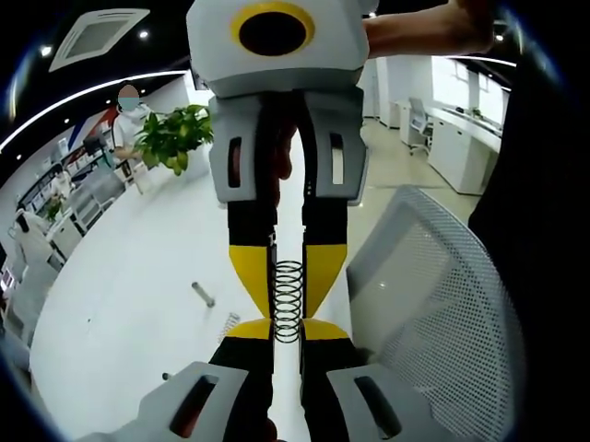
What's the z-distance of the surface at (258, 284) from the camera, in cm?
9.8 cm.
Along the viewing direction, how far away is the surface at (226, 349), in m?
0.067 m.
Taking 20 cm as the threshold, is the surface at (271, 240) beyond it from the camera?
No.
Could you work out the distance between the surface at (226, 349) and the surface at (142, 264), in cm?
46.2 cm.
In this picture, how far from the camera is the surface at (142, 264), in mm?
377 mm.
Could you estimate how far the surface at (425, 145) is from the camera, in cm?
248.7 cm.
